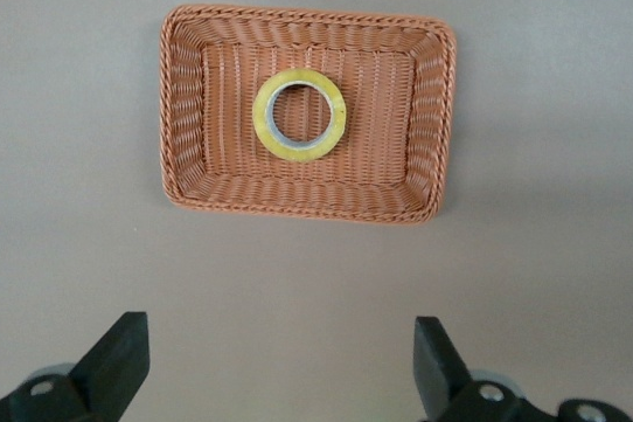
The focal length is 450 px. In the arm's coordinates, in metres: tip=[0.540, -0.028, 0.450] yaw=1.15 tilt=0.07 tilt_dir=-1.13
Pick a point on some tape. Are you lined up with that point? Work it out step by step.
Tape: pixel (300, 152)
Spot straight below the gripper: (319, 168)
Gap right in the picture: about -0.020 m
Gap up in the picture: about 0.026 m
Picture right, in the arm's axes = (cos(yaw), sin(yaw)) = (cos(1.15), sin(1.15)) = (0.408, 0.913)
Picture up, in the arm's axes = (-sin(yaw), cos(yaw)) = (-0.913, 0.408)
Move = gap right * picture right + gap up * picture up = -0.020 * (0.408, 0.913) + 0.026 * (-0.913, 0.408) = (-0.032, -0.008) m
Goal = tip + move = (0.540, -0.028) + (-0.032, -0.008) = (0.508, -0.036) m
Distance to move = sqrt((-0.032)^2 + (-0.008)^2) = 0.033 m
Lined up (within 0.02 m)? 0.033 >= 0.02, so no
